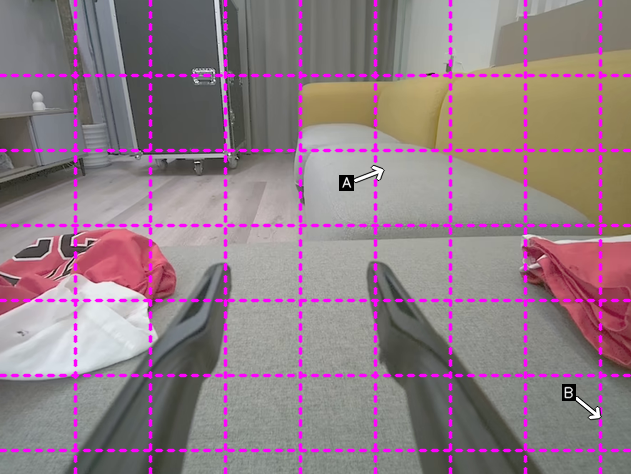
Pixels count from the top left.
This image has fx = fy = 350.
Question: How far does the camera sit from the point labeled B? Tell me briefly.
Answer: Approximately 22.1 cm.

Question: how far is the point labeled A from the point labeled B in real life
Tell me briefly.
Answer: Close to 83.7 cm.

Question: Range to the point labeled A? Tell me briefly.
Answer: 100.2 cm.

